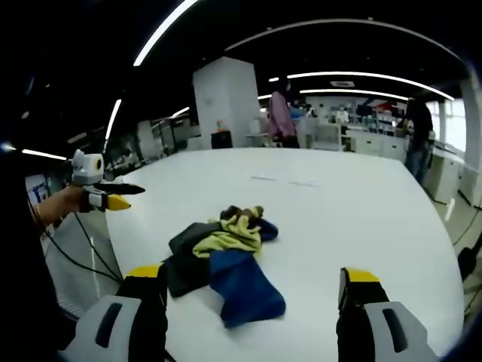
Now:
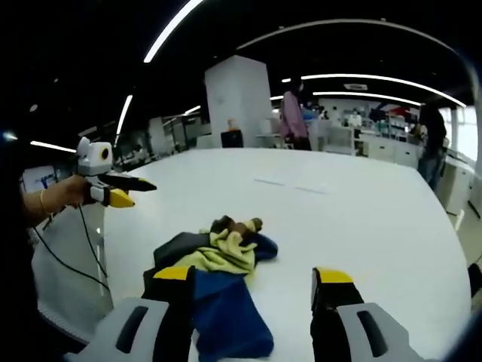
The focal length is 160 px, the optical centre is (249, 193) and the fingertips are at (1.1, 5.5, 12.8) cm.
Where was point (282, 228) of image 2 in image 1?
[279, 216]
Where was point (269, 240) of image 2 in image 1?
[270, 223]
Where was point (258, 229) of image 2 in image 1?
[260, 215]
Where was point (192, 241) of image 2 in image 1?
[205, 228]
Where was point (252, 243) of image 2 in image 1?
[257, 227]
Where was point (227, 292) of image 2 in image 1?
[240, 266]
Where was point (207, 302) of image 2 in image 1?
[224, 275]
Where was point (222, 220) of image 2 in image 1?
[229, 210]
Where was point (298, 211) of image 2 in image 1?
[292, 201]
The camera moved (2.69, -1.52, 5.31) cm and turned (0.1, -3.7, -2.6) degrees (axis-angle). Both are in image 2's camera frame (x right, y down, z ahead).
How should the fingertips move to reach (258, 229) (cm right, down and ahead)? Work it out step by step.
Same point in image 1: (260, 215)
Lens distortion: small
Corrected for the turn = (260, 215) rotated by (-0.1, 3.7, 2.6) degrees = (269, 216)
Parallax in y = 216 - 229 = -13 px
Pixels from centre = 216 - 193 = 23 px
Depth = (focal length * move down - pixels from centre * move ahead) / parallax = (160 * (-1.52) - 23 * 5.31) / (-13) = (-243.2 - 122.13) / (-13) = -365.33 / (-13) = 28.1 cm
Right of the camera ≈ 1.7 cm
Down from the camera ≈ 6.5 cm
Offset = (right, down, depth) - fingertips = (1.7, 6.5, 28.1) - (1.1, 5.5, 12.8) = (0.6, 1.0, 15.3) cm
Between the fingers? no
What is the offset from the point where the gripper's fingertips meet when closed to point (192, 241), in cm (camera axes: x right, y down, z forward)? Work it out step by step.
Same point in image 1: (205, 228)
Lens distortion: too large to triangulate
Depth ≈ 24.5 cm
Right of the camera ≈ -9.4 cm
Down from the camera ≈ 8.0 cm
Offset = (right, down, depth) - fingertips = (-9.4, 8.0, 24.5) - (1.1, 5.5, 12.8) = (-10.5, 2.5, 11.7) cm
Between the fingers? no
